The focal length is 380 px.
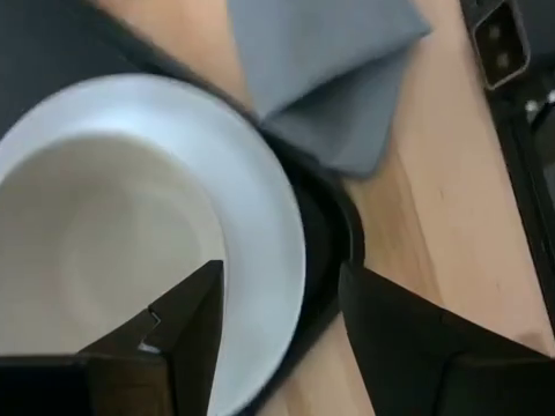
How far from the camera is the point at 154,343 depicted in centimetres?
5.9

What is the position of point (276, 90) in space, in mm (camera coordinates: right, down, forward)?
(-1, -85, 272)

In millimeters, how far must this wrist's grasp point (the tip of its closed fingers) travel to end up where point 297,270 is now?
168

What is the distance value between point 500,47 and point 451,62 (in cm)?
4.9

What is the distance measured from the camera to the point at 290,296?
0.277m

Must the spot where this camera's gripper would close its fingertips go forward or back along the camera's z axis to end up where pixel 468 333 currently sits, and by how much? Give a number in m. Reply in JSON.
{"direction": "back", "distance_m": 0.043}

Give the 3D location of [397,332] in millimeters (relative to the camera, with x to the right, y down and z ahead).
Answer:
(23, 24, 74)

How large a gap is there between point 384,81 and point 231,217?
15.9 cm

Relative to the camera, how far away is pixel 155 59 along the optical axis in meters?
0.311

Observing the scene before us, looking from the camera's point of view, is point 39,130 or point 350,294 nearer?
point 350,294

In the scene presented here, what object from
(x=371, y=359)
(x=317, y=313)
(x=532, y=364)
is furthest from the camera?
(x=317, y=313)

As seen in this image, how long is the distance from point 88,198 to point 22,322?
11.5 centimetres

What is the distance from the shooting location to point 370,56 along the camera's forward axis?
0.285 metres

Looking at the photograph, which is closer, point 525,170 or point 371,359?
point 371,359

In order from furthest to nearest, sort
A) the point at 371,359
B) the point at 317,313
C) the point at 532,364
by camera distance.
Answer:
the point at 317,313, the point at 371,359, the point at 532,364

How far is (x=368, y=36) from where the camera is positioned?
0.286 m

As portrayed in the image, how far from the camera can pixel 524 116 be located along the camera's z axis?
28.3cm

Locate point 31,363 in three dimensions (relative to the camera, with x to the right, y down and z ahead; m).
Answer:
(-0.023, 0.015, 0.033)

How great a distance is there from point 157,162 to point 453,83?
246 millimetres

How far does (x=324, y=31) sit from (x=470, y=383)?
0.279 metres

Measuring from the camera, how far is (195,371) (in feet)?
0.233

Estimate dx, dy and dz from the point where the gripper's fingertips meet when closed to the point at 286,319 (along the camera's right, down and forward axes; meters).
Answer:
(0.004, 0.062, 0.165)

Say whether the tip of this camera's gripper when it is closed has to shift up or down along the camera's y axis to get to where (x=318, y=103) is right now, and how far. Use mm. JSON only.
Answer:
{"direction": "up", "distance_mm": 98}

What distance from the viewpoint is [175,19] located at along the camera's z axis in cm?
32.7

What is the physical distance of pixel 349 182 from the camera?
0.999ft

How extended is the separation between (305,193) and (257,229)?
4.8 cm

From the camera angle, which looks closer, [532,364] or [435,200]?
[532,364]
